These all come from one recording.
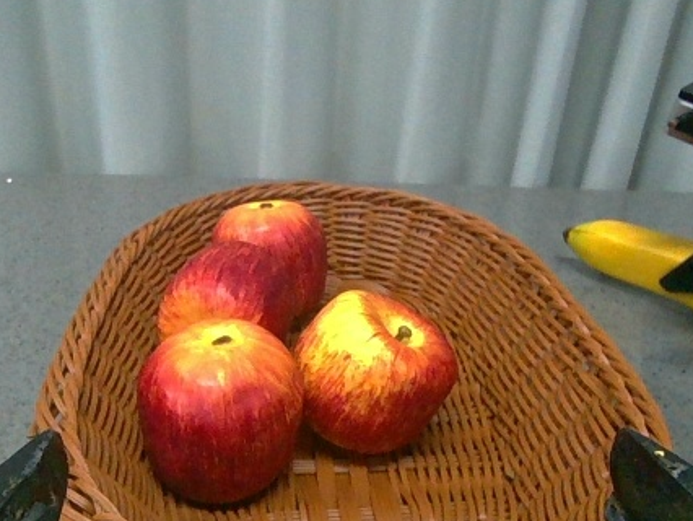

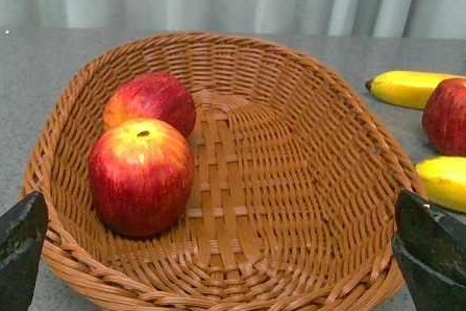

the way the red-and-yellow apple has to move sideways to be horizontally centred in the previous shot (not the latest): right.
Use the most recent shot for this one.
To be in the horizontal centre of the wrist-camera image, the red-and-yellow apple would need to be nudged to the right.
